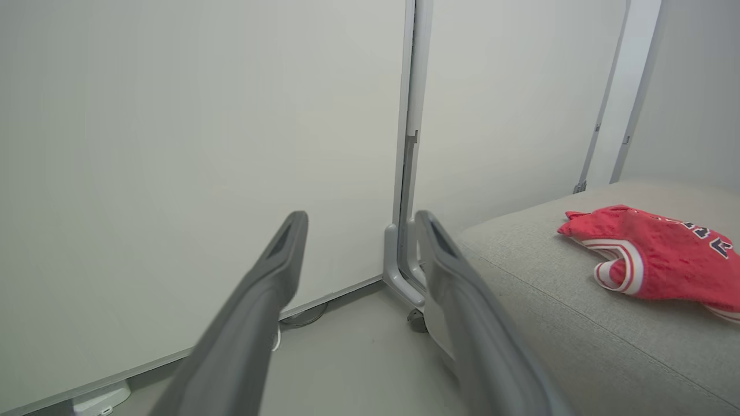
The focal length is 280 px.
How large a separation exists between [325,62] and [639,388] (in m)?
0.677

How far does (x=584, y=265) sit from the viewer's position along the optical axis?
0.422 metres

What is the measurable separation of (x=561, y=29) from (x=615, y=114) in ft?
1.890

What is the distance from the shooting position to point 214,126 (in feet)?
1.628

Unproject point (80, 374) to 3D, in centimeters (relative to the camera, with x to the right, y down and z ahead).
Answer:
(-55.3, 33.2, 49.6)

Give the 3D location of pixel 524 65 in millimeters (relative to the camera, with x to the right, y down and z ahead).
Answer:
(480, -425, 878)

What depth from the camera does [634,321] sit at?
331 millimetres

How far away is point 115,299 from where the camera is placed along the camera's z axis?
19.42 inches

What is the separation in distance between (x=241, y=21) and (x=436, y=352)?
0.813 m

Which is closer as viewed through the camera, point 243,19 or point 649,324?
point 649,324

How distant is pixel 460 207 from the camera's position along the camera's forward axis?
955 mm

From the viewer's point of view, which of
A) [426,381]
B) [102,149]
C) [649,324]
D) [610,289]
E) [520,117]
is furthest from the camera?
[520,117]

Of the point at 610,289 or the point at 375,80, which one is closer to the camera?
the point at 610,289

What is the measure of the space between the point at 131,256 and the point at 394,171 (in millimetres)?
584

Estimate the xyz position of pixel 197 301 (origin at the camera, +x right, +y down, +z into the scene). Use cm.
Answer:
(-36.2, 21.3, 57.8)

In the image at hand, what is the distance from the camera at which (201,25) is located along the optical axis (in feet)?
1.444

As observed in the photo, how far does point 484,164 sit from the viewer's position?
3.097ft

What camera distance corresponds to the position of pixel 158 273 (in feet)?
1.710

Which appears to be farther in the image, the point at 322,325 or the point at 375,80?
the point at 322,325

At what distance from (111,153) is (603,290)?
2.475 feet

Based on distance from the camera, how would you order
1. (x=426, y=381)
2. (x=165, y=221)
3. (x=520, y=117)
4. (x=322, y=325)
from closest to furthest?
(x=165, y=221) < (x=426, y=381) < (x=322, y=325) < (x=520, y=117)

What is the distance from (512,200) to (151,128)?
1.138 m

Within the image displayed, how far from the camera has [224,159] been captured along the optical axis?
523 mm
